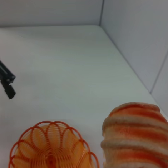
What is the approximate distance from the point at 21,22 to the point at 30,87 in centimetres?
31.2

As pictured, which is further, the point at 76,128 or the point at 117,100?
the point at 117,100

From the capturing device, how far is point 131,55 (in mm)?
610

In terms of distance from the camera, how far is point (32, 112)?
18.49 inches

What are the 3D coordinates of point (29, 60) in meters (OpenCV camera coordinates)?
(-0.153, -0.065, 0.608)

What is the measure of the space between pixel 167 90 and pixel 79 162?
250 mm

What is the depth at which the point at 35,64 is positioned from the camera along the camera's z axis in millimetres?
598

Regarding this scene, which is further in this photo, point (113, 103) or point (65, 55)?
point (65, 55)

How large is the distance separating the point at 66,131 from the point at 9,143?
0.112 meters

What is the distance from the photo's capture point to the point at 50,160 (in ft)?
1.231

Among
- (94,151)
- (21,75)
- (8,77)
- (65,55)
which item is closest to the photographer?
(8,77)

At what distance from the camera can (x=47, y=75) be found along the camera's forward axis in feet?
1.861

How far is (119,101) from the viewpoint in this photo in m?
0.522

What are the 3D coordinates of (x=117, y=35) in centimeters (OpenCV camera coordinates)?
(10.6, -15.1, 67.8)

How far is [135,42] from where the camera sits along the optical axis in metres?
0.580

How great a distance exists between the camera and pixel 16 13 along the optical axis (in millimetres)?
713

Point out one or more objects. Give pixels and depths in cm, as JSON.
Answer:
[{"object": "basket", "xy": [52, 147], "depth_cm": 39.1}]

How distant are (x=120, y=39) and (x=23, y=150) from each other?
0.440m
